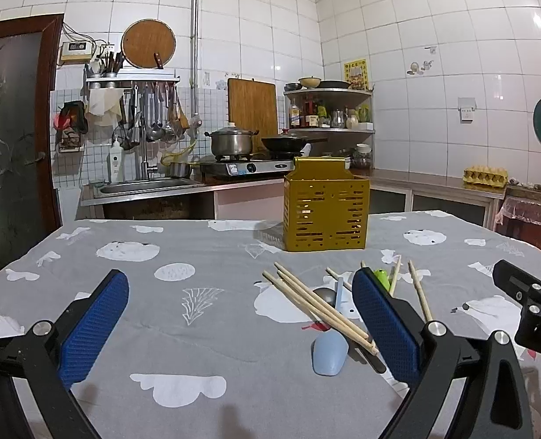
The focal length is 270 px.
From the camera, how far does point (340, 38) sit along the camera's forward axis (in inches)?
82.13

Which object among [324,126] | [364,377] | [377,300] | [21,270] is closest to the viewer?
[377,300]

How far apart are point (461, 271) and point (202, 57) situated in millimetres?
1913

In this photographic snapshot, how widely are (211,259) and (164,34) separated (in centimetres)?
169.6

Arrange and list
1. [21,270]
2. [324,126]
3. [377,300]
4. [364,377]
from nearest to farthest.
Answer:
[377,300]
[364,377]
[21,270]
[324,126]

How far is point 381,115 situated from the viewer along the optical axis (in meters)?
2.01

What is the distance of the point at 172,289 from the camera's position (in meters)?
0.34

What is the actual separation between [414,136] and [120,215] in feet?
6.66

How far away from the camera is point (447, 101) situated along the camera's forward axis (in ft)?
5.02

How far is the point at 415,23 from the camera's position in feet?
4.90

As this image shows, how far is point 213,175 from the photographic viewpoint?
4.969 feet

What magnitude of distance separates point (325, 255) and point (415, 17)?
86.05 inches

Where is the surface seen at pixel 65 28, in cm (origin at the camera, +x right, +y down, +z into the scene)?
(-122.6, -115.7, 98.7)

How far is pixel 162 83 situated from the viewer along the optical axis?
4.764 ft

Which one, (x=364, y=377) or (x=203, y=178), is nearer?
(x=364, y=377)

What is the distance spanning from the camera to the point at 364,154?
2091mm

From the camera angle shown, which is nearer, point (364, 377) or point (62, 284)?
point (364, 377)

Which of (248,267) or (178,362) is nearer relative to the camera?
(178,362)

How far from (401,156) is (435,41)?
3.211 ft

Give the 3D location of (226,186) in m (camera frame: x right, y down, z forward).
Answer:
(-0.205, -0.156, 1.272)

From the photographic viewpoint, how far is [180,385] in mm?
187

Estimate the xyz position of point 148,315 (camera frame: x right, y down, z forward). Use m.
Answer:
(-0.136, 0.113, 0.276)

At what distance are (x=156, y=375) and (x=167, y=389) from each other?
2.0 centimetres
